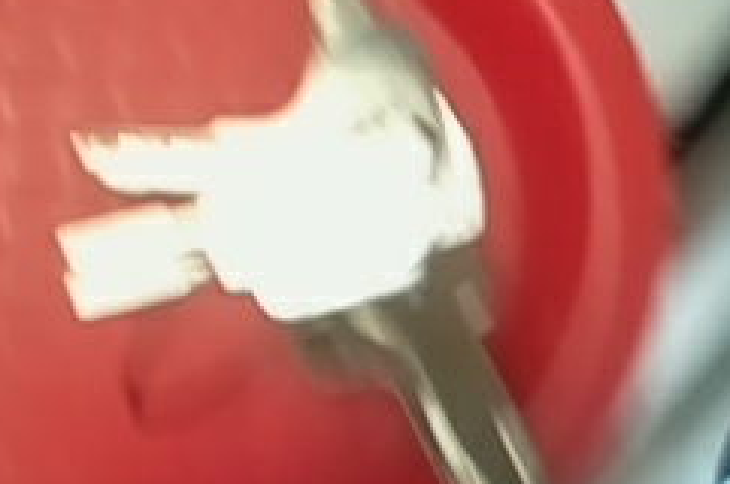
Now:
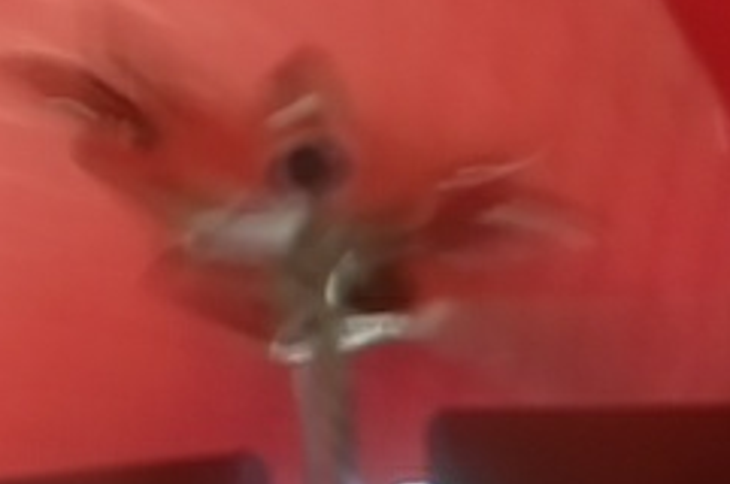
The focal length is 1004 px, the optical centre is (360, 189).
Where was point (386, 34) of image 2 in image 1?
out of view
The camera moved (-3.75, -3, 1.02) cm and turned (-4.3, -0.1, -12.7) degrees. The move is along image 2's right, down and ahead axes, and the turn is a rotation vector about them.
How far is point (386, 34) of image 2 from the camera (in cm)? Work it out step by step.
In image 1: out of view, so can't triangulate
Estimated depth ≈ 13.5 cm
